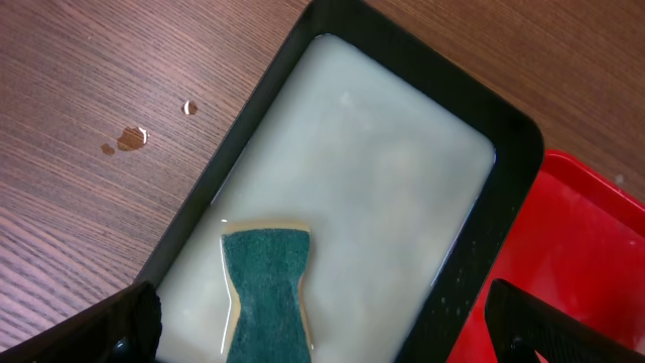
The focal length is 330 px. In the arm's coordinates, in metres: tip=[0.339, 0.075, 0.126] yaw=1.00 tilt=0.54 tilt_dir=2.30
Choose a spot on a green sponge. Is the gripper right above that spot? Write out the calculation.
Green sponge: pixel (265, 247)
Spot straight below the gripper: (293, 249)
Error right in the picture ~ -0.017 m
Error up in the picture ~ 0.001 m
Picture right, in the arm's axes = (cos(yaw), sin(yaw)) = (cos(1.00), sin(1.00)) = (0.540, 0.841)
Picture up, in the arm's axes = (-sin(yaw), cos(yaw)) = (-0.841, 0.540)
Move = error right * picture right + error up * picture up = -0.017 * (0.540, 0.841) + 0.001 * (-0.841, 0.540) = (-0.010, -0.014) m
New position = tip + move = (0.339, 0.075) + (-0.010, -0.014) = (0.329, 0.061) m
Length of the move = sqrt((-0.010)**2 + (-0.014)**2) = 0.017 m
Lined up (within 0.02 m)? 0.017 < 0.02, so yes
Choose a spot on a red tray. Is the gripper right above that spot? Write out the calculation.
Red tray: pixel (571, 253)
Spot straight below the gripper: (293, 249)
Error right in the picture ~ 0.231 m
Error up in the picture ~ -0.012 m
Picture right, in the arm's axes = (cos(yaw), sin(yaw)) = (cos(1.00), sin(1.00)) = (0.540, 0.841)
Picture up, in the arm's axes = (-sin(yaw), cos(yaw)) = (-0.841, 0.540)
Move = error right * picture right + error up * picture up = 0.231 * (0.540, 0.841) + (-0.012) * (-0.841, 0.540) = (0.135, 0.188) m
New position = tip + move = (0.339, 0.075) + (0.135, 0.188) = (0.474, 0.263) m
Length of the move = sqrt(0.135**2 + 0.188**2) = 0.231 m
Lined up (within 0.02 m)? 0.231 >= 0.02, so no
